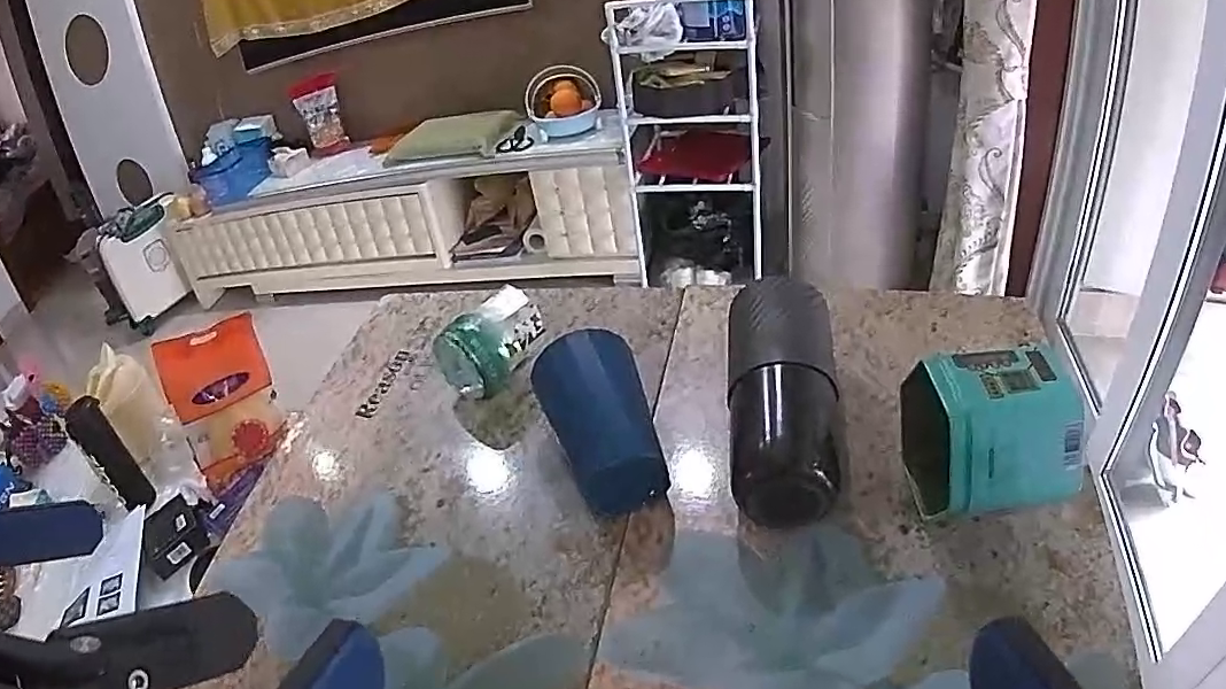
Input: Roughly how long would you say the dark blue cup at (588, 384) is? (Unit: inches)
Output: 5.0 inches
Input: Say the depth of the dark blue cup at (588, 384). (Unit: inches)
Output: 17.7 inches
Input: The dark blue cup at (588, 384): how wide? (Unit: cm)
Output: 6.0 centimetres
